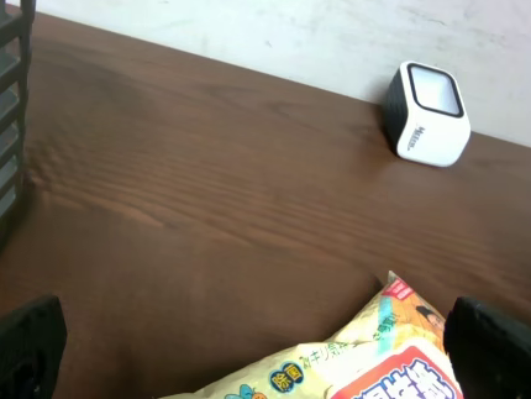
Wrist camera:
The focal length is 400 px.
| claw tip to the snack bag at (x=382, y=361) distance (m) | 0.16 |
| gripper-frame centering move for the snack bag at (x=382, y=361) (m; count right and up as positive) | 0.07, -0.12 |
